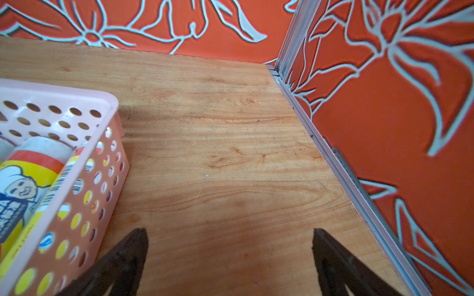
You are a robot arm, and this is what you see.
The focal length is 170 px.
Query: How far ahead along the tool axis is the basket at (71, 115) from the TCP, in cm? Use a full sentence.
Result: The forward distance from the fingertips along the approach axis to the basket at (71, 115) is 7.6 cm.
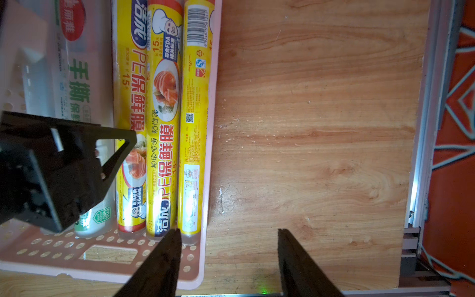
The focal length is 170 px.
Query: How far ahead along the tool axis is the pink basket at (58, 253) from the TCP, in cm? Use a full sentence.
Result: The forward distance from the fingertips along the approach axis to the pink basket at (58, 253) is 6.7 cm.
